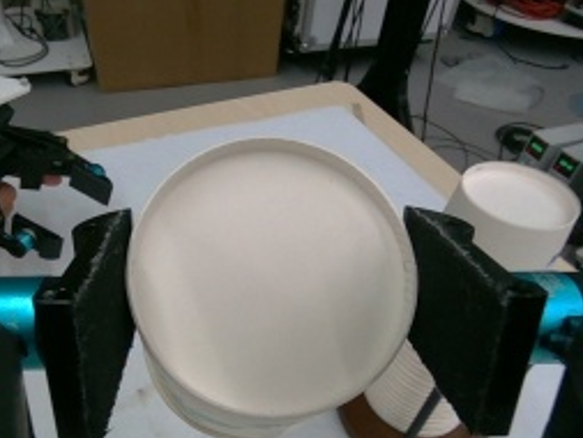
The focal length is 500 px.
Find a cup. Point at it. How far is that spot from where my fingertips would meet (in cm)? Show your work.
Where the fingertips would meet: pixel (267, 302), depth ≈ 11.2 cm
Cup: pixel (270, 287), depth ≈ 9.9 cm
Ahead = object depth - fingertip depth = 9.9 - 11.2 = -1.3 cm
Right of the fingertips ≈ 0.0 cm
Down from the fingertips ≈ -0.4 cm
Distance = √(ahead² + right² + down²) = √((-1.3)² + 0.0² + (-0.4)²) = 1.4 cm
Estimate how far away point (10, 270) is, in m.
0.445
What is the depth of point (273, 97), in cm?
69.9
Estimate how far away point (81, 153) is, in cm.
56.6
